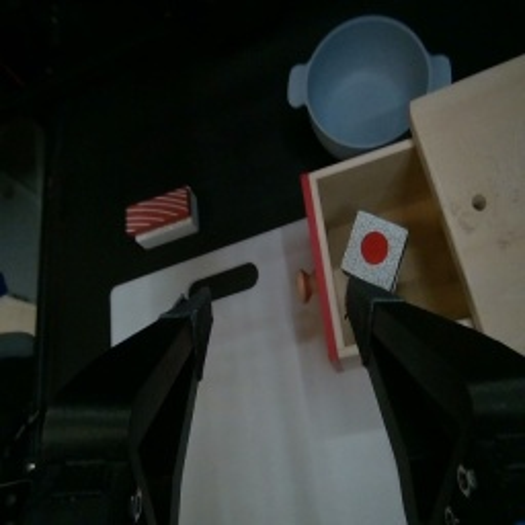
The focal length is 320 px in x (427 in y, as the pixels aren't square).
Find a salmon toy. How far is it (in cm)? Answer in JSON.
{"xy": [160, 212], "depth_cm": 38.6}
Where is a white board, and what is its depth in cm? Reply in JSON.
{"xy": [226, 400], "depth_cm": 33.5}
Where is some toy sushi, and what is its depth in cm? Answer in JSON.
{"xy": [372, 245], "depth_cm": 25.0}
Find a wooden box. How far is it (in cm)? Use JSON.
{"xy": [476, 163], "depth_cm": 23.0}
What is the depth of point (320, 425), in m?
0.308
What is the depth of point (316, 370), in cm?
32.3
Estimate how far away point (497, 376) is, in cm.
7.3
